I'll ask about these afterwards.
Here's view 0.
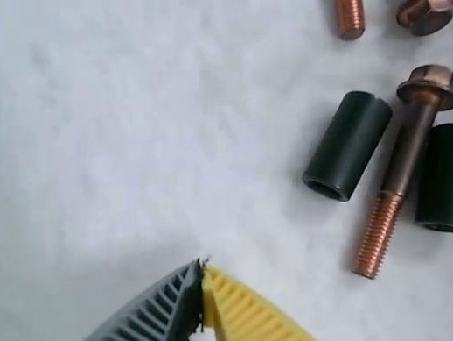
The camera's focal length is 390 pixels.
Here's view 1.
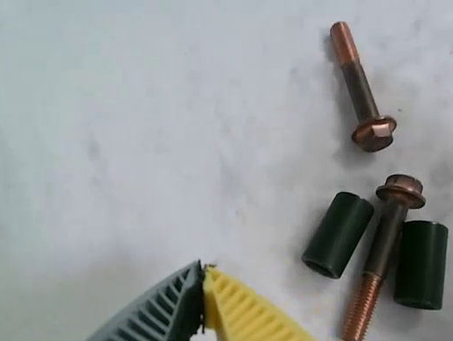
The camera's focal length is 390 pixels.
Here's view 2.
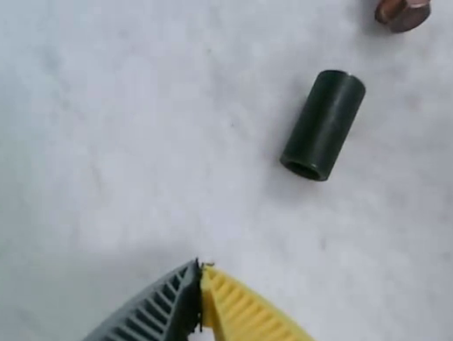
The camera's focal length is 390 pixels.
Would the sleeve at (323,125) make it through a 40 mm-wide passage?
yes
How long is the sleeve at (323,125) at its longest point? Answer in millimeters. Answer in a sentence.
Measured end to end, the sleeve at (323,125) is approximately 37 mm.
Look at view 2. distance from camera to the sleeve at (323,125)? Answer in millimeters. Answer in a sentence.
The sleeve at (323,125) sits 129 mm from the camera.
